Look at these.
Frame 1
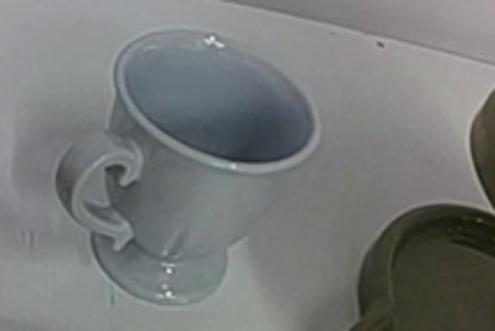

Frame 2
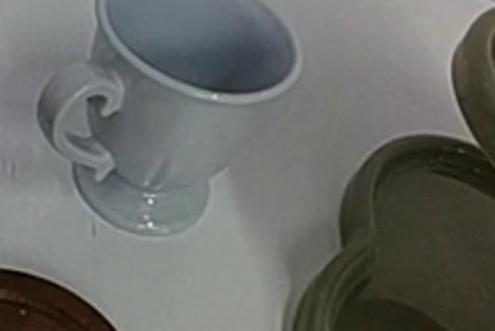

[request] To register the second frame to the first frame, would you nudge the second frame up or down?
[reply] down
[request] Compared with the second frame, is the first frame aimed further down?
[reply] no
